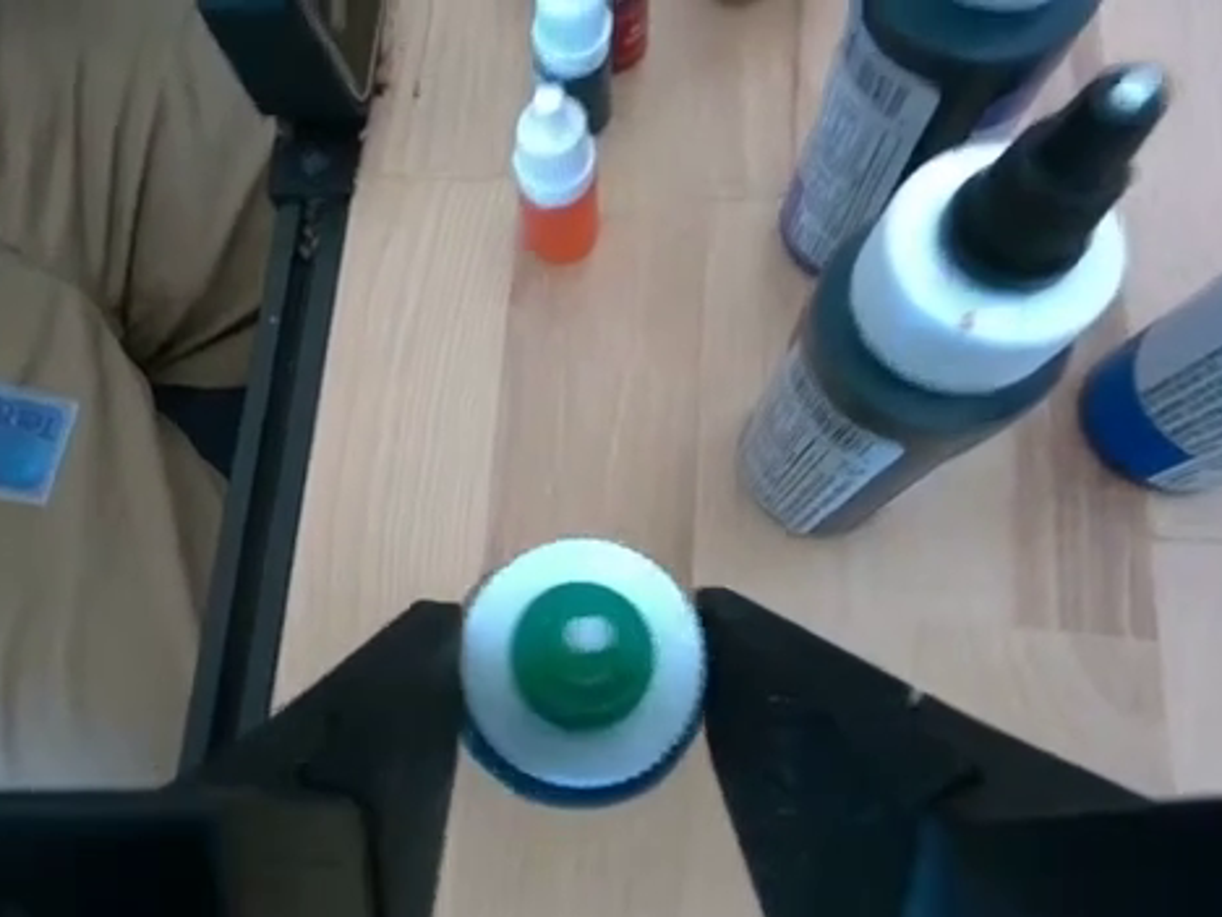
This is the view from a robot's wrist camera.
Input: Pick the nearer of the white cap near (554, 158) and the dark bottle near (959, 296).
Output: The dark bottle.
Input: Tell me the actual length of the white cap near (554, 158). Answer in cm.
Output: 2.4 cm.
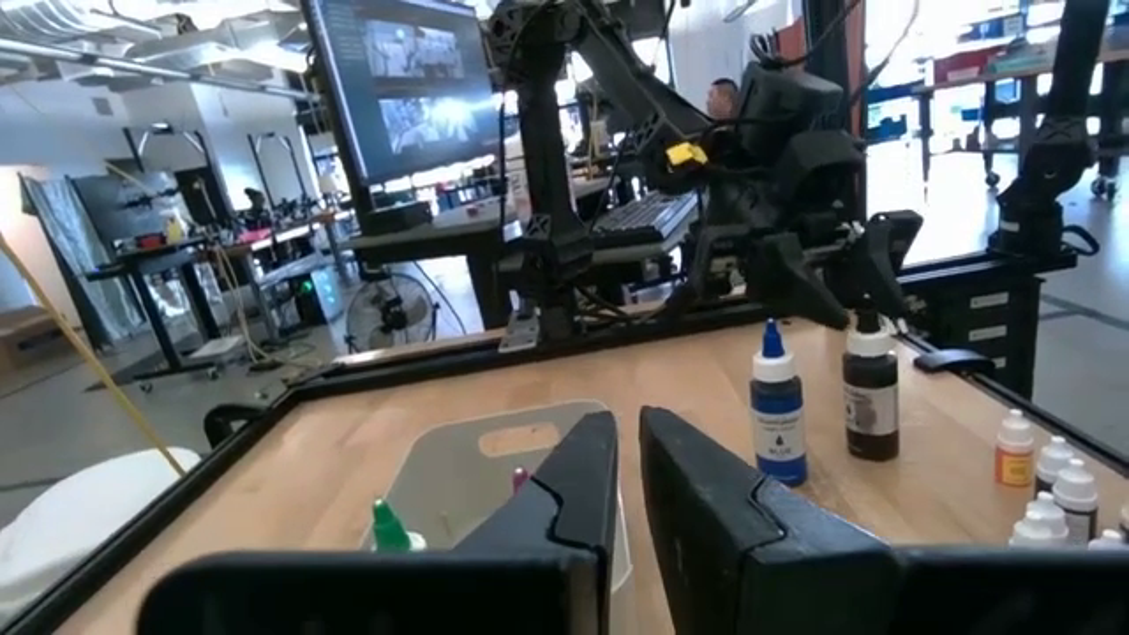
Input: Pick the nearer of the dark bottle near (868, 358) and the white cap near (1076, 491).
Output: The white cap.
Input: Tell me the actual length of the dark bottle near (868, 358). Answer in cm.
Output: 11.3 cm.
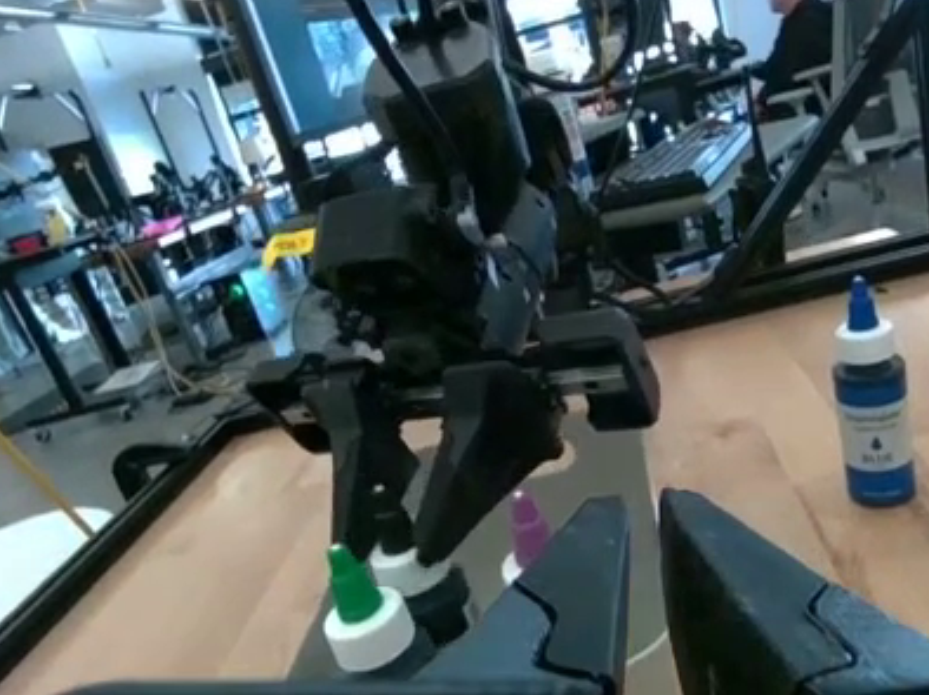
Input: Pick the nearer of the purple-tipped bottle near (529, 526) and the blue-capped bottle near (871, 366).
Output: The purple-tipped bottle.
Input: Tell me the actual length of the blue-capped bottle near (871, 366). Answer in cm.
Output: 11.9 cm.
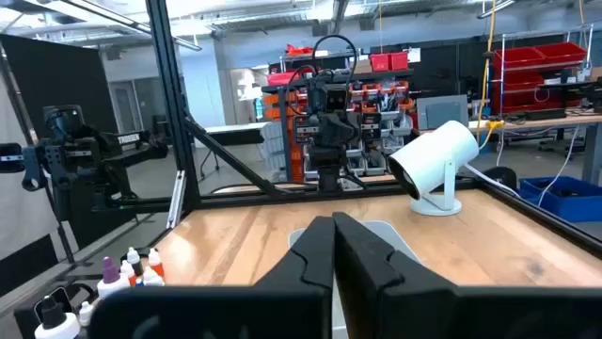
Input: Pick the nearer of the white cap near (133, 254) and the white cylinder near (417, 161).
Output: The white cap.
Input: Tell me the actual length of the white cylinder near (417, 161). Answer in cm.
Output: 16.6 cm.
